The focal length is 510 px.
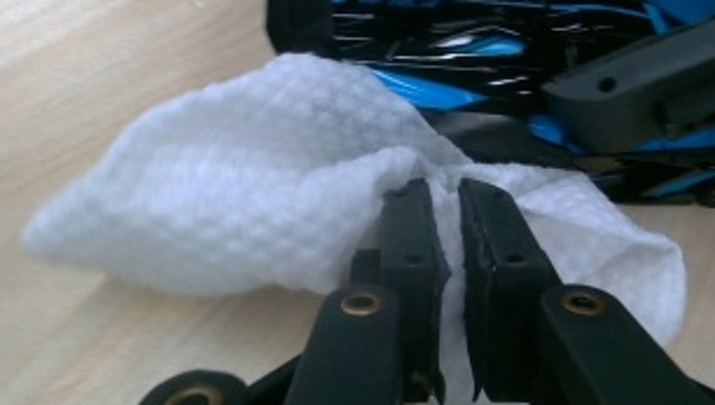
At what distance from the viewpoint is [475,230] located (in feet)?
0.248

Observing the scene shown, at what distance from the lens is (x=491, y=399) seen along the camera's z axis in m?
0.067

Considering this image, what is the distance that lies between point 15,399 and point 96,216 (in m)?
0.044

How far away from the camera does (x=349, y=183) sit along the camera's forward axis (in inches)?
3.07

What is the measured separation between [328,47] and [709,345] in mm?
111

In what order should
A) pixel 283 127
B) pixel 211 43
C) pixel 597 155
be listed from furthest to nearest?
pixel 211 43 → pixel 597 155 → pixel 283 127

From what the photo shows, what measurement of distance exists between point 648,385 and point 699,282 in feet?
0.322

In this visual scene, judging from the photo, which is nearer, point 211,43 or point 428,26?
point 428,26

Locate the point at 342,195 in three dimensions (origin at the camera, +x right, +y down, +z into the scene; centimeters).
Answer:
(-0.2, -0.1, 7.7)

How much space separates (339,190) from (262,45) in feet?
0.260

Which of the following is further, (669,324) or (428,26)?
(428,26)

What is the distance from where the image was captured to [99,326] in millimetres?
100

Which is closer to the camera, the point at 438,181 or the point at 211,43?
the point at 438,181

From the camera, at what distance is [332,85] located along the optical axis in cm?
8.2

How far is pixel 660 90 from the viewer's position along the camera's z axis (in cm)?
8.4

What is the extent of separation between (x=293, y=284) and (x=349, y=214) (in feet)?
0.044

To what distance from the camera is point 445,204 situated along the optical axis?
0.093m

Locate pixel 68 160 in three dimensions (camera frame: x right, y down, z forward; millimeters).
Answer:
(-63, -9, 116)

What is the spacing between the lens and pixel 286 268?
0.246 ft

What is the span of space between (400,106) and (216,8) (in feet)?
0.275

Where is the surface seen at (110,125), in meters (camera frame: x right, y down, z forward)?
(-0.057, -0.018, 0.122)

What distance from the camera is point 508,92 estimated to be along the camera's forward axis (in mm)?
106

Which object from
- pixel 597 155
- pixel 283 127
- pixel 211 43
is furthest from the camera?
pixel 211 43
